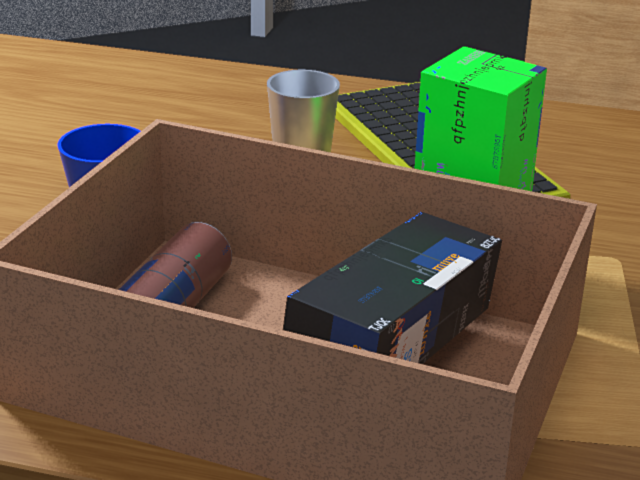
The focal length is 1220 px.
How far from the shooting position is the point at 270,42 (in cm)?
356.6

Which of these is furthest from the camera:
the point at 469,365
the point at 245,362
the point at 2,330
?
the point at 469,365

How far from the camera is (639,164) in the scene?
1.271 metres

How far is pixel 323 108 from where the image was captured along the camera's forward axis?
1.132 metres

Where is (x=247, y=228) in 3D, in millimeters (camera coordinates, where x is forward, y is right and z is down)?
(1062, -63, -10)

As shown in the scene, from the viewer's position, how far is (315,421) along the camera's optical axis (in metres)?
0.793

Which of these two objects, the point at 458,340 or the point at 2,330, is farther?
the point at 458,340

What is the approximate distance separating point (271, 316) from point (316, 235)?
0.279 ft

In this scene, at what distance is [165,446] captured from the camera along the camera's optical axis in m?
0.856

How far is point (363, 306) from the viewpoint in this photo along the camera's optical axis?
0.813 meters

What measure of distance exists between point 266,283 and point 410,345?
23.3cm

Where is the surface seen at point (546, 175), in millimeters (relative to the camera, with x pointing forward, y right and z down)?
(1212, 225, -64)

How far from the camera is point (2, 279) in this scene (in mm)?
840

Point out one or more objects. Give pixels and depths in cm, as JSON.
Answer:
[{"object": "box", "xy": [401, 291], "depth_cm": 84.0}]

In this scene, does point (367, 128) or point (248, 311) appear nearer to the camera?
point (248, 311)

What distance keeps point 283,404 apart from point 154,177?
0.329 m

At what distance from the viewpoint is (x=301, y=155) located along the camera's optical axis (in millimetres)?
1007

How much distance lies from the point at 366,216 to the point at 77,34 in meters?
2.719
